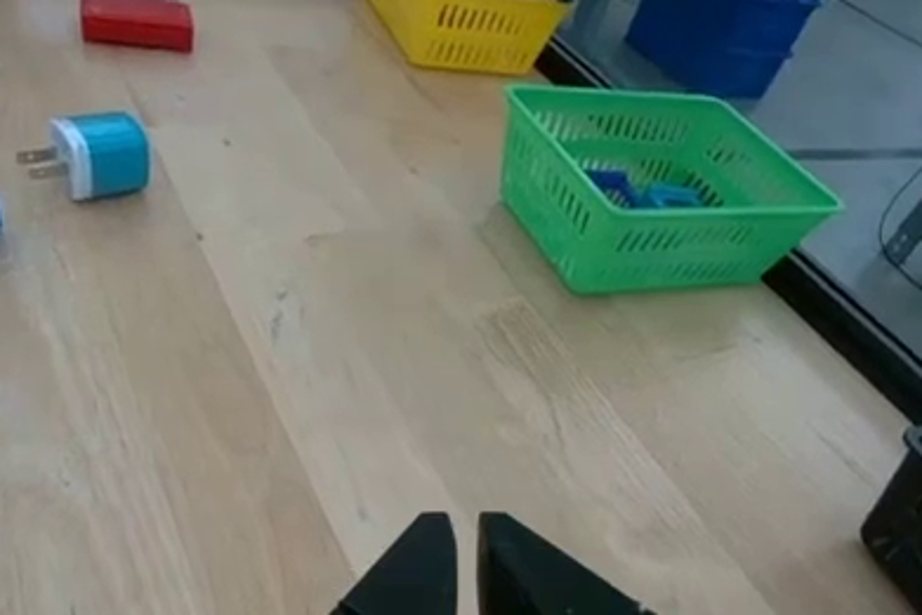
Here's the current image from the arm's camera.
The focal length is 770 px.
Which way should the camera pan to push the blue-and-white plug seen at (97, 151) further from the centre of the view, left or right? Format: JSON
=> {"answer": "right"}
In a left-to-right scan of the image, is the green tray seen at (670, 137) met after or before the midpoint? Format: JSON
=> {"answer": "after"}
